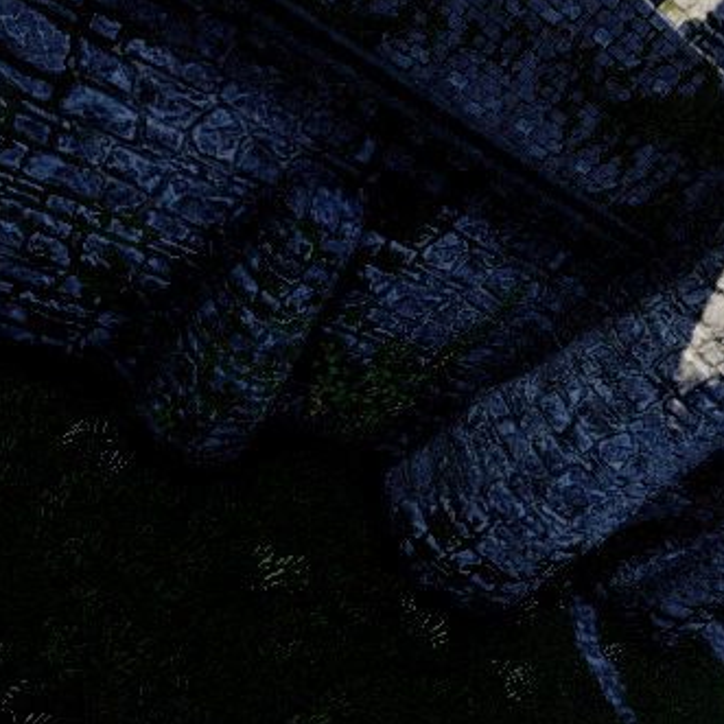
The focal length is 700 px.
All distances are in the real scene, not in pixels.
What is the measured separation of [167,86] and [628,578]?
17115 mm

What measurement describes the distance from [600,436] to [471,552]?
3809 millimetres

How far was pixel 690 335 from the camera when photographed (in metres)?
13.5

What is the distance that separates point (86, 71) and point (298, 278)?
15.0 feet

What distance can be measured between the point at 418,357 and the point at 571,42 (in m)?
6.91

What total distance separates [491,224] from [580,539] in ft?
22.2

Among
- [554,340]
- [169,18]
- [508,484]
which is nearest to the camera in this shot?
[169,18]

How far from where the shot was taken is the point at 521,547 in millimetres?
15326

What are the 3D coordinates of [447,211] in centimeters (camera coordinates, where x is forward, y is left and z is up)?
(1361, -144, 265)

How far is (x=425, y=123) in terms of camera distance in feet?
38.5

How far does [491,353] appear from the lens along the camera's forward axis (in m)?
16.8

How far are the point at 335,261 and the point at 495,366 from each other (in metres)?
6.03

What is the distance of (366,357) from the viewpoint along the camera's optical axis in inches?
627

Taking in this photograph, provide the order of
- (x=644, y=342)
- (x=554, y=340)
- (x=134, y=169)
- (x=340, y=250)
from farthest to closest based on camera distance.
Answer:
1. (x=554, y=340)
2. (x=644, y=342)
3. (x=340, y=250)
4. (x=134, y=169)

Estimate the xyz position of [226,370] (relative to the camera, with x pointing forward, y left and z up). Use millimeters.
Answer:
(12873, 2573, -204)

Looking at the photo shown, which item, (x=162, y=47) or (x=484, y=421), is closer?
(x=162, y=47)

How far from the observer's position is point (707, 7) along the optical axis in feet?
52.7

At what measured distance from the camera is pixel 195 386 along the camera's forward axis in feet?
42.6

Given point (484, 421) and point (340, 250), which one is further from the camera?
point (484, 421)

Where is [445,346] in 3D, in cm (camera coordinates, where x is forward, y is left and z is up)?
(1609, -172, 24)

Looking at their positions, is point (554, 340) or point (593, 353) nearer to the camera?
point (593, 353)

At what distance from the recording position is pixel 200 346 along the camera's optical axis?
12.9 metres

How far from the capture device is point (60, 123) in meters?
10.6
